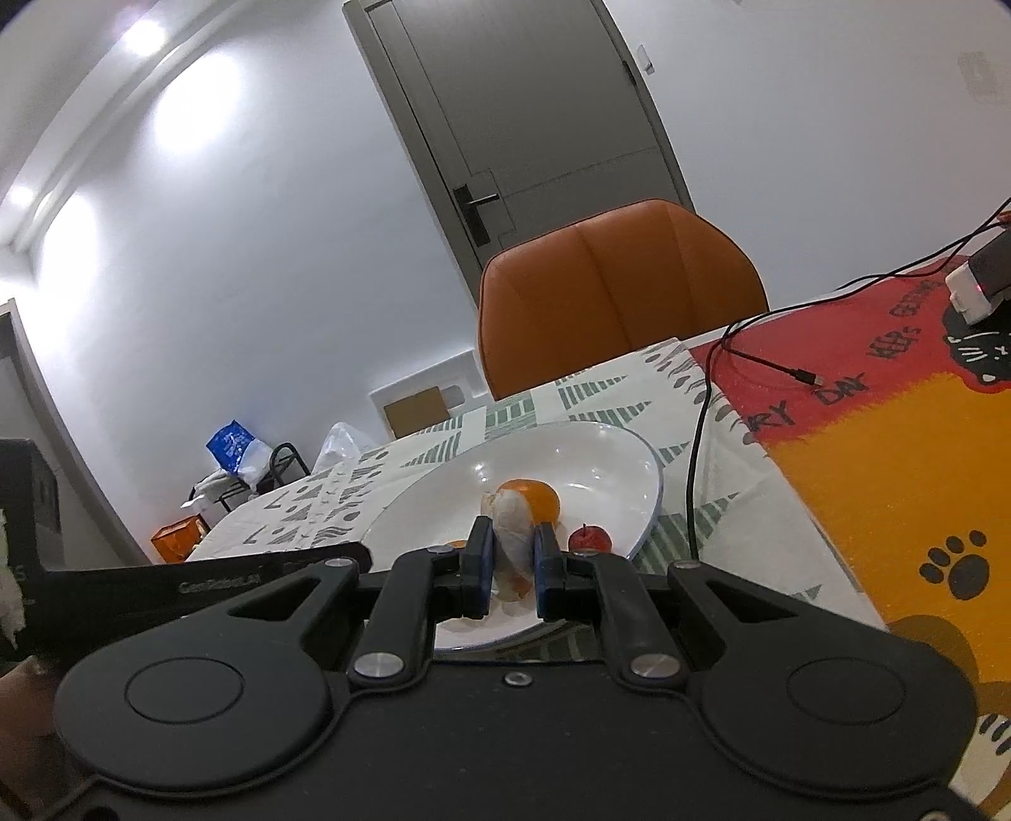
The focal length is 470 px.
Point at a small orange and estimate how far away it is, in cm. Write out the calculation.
Pixel: (545, 494)
Edge pixels: (515, 479), (557, 519)
Span in pixels = sqrt((557 - 515)^2 + (519 - 479)^2) = 58 px
Actual span ≈ 3.6 cm
Distance = focal length * actual span / span in pixels = 470 * 3.6 / 58 = 29.2 cm
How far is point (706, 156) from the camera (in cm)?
123.0
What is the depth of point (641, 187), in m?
1.529
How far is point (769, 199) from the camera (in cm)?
100.8
